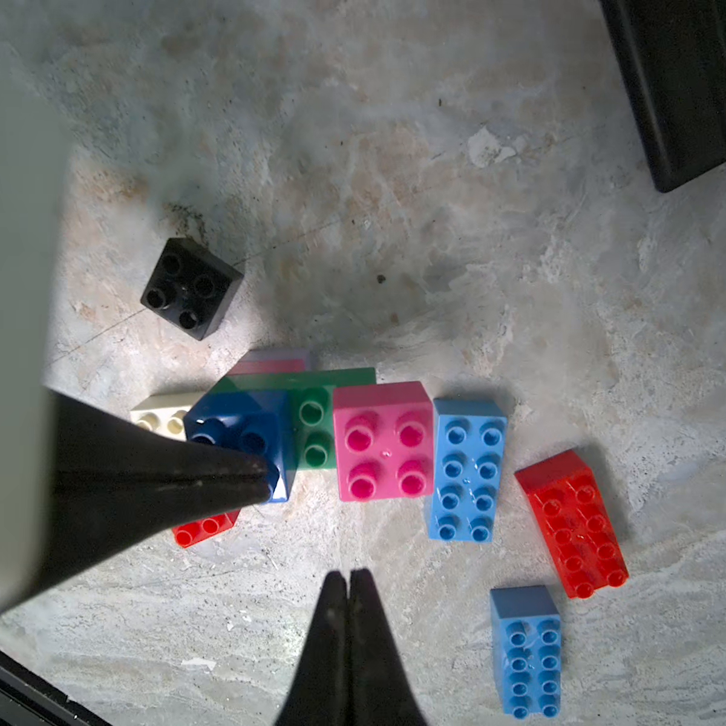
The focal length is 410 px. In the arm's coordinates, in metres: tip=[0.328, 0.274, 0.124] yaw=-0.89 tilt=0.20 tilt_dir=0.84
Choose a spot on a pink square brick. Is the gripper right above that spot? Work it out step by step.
Pink square brick: pixel (383, 417)
Spot straight below the gripper: (346, 498)
Offset right in the image ≈ 0.011 m
Offset up in the image ≈ 0.025 m
Image right, in the arm's axes = (cos(yaw), sin(yaw)) = (cos(-0.89), sin(-0.89)) = (0.629, -0.777)
Image up, in the arm's axes = (-sin(yaw), cos(yaw)) = (0.777, 0.629)
Move = offset right × image right + offset up × image up = 0.011 × (0.629, -0.777) + 0.025 × (0.777, 0.629) = (0.026, 0.007) m
New position = tip + move = (0.328, 0.274) + (0.026, 0.007) = (0.354, 0.281) m
Length of the move = √(0.026² + 0.007²) = 0.027 m
Lined up (within 0.02 m)? 0.027 ≥ 0.02, so no
